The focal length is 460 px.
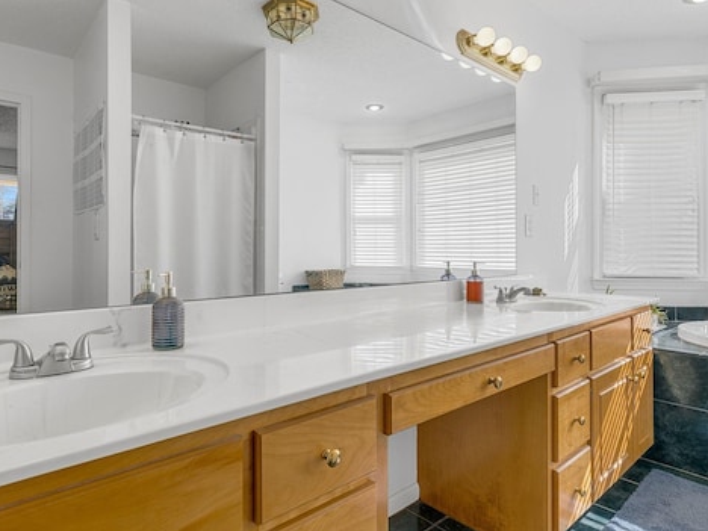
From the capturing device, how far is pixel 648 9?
105 inches

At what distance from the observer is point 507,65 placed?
2363mm

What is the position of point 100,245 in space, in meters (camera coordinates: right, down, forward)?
(-0.63, -0.05, 1.11)

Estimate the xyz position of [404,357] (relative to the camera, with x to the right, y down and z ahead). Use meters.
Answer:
(0.11, 0.21, 1.09)

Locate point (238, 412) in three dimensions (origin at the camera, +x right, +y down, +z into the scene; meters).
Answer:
(-0.19, 0.23, 0.74)

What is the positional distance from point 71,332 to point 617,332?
2000 mm

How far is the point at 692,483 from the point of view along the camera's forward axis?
7.23ft

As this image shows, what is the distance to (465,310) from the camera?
6.38 ft

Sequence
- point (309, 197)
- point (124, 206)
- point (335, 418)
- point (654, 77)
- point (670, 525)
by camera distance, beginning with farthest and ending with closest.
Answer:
point (654, 77), point (670, 525), point (309, 197), point (124, 206), point (335, 418)

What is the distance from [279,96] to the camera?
1.48 m

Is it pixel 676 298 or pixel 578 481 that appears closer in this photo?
pixel 578 481

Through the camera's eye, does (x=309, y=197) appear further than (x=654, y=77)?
No

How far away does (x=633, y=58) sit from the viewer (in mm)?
3061

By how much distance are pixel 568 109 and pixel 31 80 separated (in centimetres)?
286

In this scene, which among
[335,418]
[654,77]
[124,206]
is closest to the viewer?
[335,418]

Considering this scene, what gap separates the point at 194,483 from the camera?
0.71 metres

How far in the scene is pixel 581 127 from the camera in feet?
10.0

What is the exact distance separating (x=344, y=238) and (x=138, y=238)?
732 mm

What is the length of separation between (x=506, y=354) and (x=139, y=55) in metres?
1.31

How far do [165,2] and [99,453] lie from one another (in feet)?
3.81

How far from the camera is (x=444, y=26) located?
2.08 meters

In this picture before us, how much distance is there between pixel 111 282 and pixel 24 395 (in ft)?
1.21
